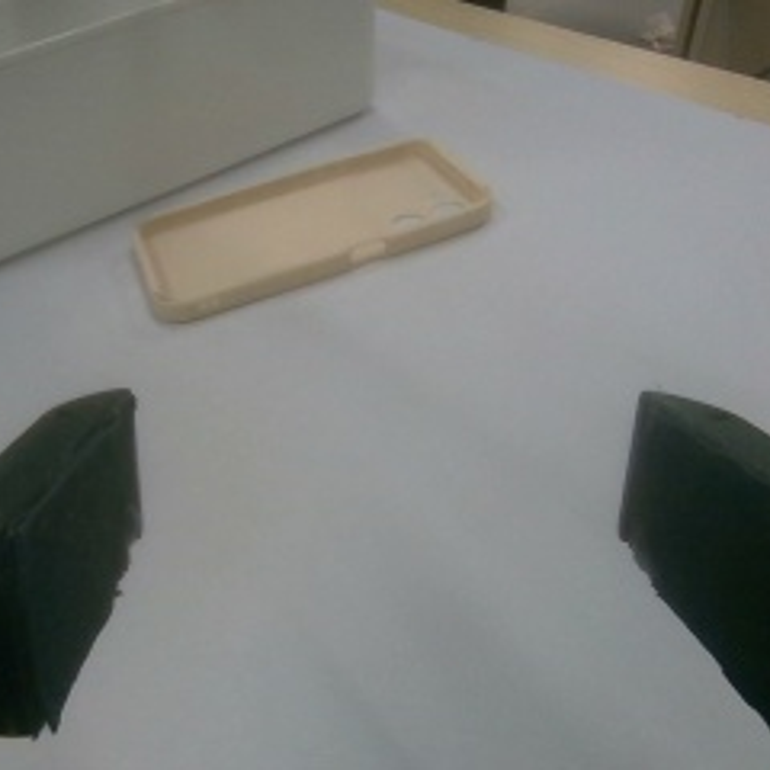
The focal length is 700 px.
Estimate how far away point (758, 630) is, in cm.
7.4
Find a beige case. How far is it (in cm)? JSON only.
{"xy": [242, 248], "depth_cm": 33.9}
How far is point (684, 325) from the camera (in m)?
0.271
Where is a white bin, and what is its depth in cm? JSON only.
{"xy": [43, 110], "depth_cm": 32.1}
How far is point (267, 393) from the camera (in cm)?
27.1
